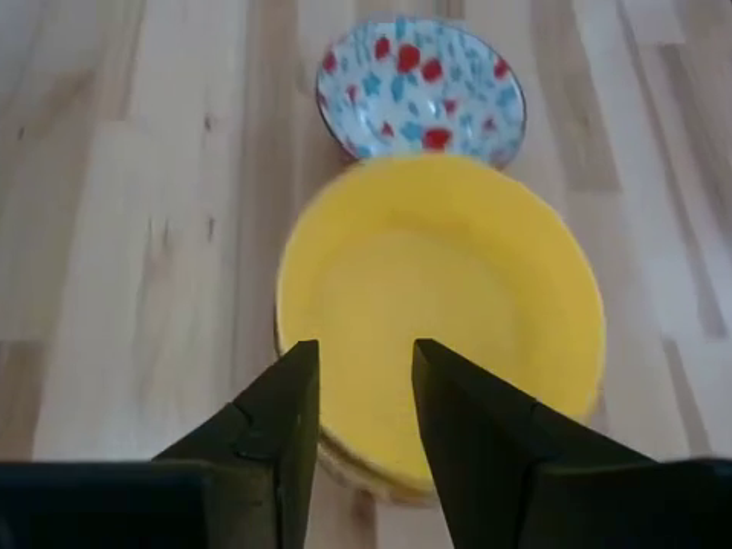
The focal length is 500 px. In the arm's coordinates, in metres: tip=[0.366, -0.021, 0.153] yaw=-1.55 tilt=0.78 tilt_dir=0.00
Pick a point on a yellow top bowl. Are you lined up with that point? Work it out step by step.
Yellow top bowl: at (446, 305)
Where the gripper would land if lowered straight down: (353, 414)
Error right in the picture: about 0.041 m
Error up in the picture: about 0.048 m
Picture right, in the arm's axes = (cos(yaw), sin(yaw)) = (cos(-1.55), sin(-1.55)) = (0.021, -1.000)
Picture up, in the arm's axes = (-sin(yaw), cos(yaw)) = (1.000, 0.021)
Move = error right * picture right + error up * picture up = 0.041 * (0.021, -1.000) + 0.048 * (1.000, 0.021) = (0.049, -0.040) m
New position = tip + move = (0.366, -0.021) + (0.049, -0.040) = (0.415, -0.061) m
Length of the move = sqrt(0.049^2 + (-0.040)^2) = 0.063 m
Lined up (within 0.02 m)? 0.063 >= 0.02, so no
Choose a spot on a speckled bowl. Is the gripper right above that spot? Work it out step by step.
Speckled bowl: at (422, 90)
Where the gripper would land if lowered straight down: (353, 414)
Error right in the picture: about 0.056 m
Error up in the picture: about 0.222 m
Picture right, in the arm's axes = (cos(yaw), sin(yaw)) = (cos(-1.55), sin(-1.55)) = (0.021, -1.000)
Picture up, in the arm's axes = (-sin(yaw), cos(yaw)) = (1.000, 0.021)
Move = error right * picture right + error up * picture up = 0.056 * (0.021, -1.000) + 0.222 * (1.000, 0.021) = (0.223, -0.051) m
New position = tip + move = (0.366, -0.021) + (0.223, -0.051) = (0.589, -0.072) m
Length of the move = sqrt(0.223^2 + (-0.051)^2) = 0.229 m
Lined up (within 0.02 m)? 0.229 >= 0.02, so no
